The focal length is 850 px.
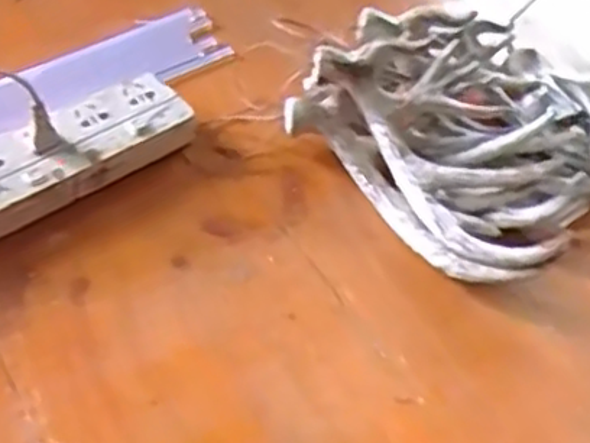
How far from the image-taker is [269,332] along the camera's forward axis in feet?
1.871

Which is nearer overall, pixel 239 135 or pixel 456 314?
pixel 456 314

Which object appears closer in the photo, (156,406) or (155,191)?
(156,406)

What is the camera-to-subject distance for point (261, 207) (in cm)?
64.5

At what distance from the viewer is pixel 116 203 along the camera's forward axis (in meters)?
0.642

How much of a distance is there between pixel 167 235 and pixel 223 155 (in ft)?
0.327

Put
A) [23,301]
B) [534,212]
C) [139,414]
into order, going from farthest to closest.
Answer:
[534,212] → [23,301] → [139,414]

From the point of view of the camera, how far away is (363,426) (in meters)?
0.532

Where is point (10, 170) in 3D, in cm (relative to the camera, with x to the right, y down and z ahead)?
(-20.7, -3.7, 60.4)

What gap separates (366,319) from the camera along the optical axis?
1.941 feet

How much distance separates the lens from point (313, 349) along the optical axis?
56.7cm

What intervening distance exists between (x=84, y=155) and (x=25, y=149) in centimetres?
4.3

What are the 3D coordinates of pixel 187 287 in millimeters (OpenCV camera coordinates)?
(-75, 45, 584)

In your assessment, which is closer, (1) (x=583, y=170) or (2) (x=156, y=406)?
(2) (x=156, y=406)

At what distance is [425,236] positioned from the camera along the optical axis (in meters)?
0.630

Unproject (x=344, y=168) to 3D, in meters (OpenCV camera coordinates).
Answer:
(0.040, -0.043, 0.683)

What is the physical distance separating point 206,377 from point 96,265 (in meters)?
0.119

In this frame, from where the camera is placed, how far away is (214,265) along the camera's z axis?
0.602 meters

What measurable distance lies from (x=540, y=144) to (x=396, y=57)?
13.2 cm

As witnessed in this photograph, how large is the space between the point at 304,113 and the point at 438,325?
0.654ft

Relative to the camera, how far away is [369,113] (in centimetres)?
67.2

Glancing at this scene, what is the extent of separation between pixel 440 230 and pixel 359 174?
9.3cm

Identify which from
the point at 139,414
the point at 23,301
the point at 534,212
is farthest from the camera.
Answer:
the point at 534,212
